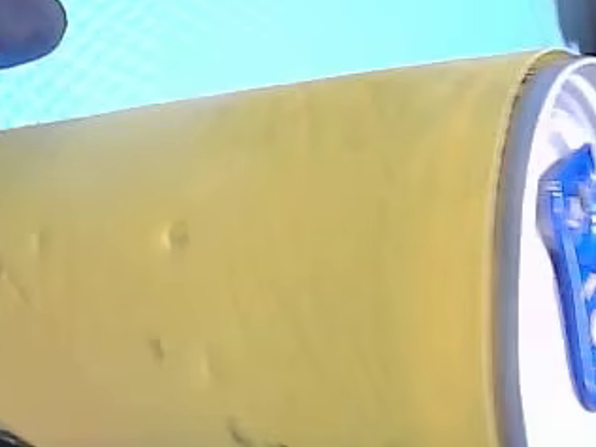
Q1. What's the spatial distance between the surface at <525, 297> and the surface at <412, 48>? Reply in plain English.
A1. Estimated: 310 millimeters.

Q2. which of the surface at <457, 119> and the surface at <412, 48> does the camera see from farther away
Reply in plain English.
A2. The surface at <412, 48> is more distant.

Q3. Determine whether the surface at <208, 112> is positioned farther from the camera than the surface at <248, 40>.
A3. No

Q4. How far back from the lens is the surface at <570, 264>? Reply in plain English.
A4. The camera is 117 millimeters from the surface at <570, 264>.

